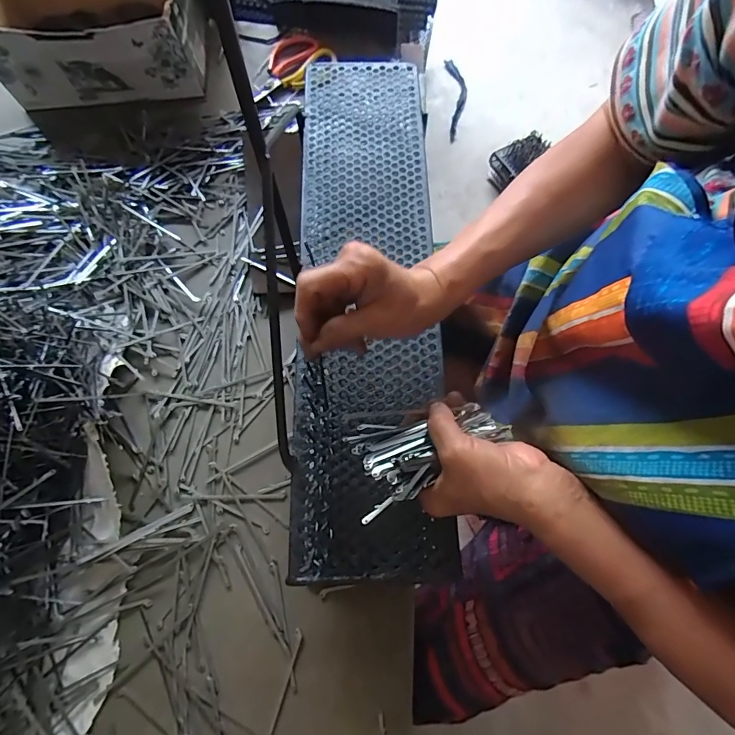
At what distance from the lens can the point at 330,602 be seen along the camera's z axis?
0.43m

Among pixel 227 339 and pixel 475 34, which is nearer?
pixel 227 339

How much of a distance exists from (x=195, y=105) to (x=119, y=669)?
722 millimetres

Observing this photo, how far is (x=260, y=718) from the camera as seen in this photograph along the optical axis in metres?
0.40

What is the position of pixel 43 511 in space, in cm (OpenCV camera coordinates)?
(-30.6, 13.7, 40.9)

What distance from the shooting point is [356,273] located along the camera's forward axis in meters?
0.29

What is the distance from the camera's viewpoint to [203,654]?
413 millimetres

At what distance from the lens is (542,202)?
347 millimetres

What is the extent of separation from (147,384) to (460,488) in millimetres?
380

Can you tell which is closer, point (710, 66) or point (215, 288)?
point (710, 66)

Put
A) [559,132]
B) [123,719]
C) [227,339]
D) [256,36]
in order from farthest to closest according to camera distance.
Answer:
[559,132], [256,36], [227,339], [123,719]

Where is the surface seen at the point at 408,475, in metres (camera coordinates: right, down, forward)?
(0.030, 0.080, 0.318)

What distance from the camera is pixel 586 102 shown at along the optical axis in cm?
142.0

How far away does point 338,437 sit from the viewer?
1.307 feet

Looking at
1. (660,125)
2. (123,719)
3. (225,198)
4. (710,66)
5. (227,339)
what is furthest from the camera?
(225,198)

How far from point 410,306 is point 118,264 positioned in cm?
42.0

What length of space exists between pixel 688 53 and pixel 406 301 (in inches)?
8.41

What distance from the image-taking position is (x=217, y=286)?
55.1cm

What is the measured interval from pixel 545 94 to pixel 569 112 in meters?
0.10

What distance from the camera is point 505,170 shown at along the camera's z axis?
123.3cm

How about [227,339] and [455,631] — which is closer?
[455,631]

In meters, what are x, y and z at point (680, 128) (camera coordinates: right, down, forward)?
(0.202, -0.154, 0.279)

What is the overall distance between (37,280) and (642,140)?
64.3 centimetres
